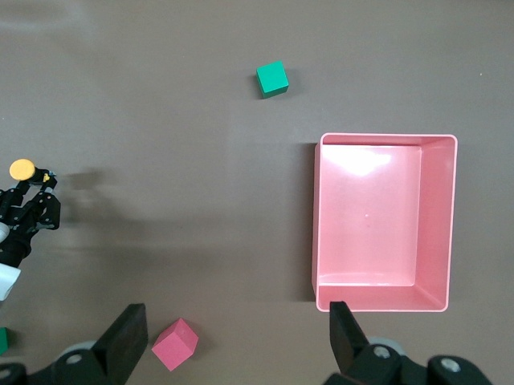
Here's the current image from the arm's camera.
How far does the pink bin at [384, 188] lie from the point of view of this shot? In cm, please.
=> about 64.4 cm
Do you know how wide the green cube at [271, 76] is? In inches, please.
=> about 2.0 in
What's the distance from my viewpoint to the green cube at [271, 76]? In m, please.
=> about 0.584 m
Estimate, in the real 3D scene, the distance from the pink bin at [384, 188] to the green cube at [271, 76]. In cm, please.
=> about 32.1 cm
